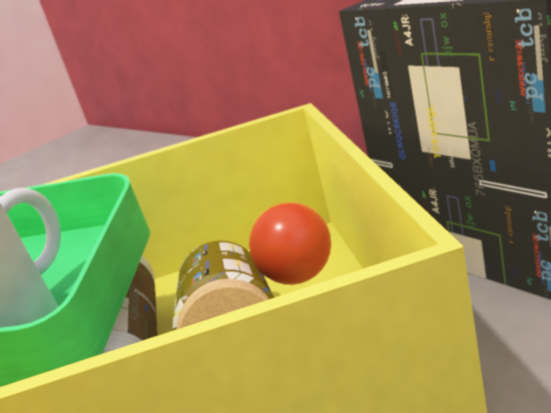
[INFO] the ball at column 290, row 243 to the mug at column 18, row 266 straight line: 0.167 m
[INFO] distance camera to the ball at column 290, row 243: 0.411 m
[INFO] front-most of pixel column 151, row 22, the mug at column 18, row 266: the mug at column 18, row 266
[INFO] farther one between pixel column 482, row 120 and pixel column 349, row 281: pixel column 482, row 120
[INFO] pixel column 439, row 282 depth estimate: 0.308 m
